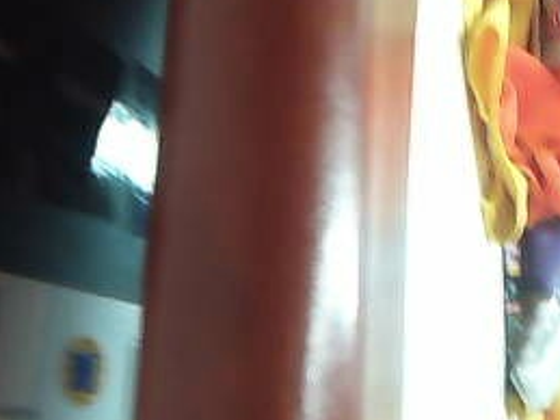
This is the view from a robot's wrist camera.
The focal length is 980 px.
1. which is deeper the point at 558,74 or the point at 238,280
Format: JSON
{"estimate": "point at 558,74"}
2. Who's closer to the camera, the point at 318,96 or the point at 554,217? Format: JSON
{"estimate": "point at 318,96"}
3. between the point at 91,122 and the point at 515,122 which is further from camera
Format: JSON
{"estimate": "point at 515,122"}
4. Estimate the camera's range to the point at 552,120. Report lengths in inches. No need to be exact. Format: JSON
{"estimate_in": 29}
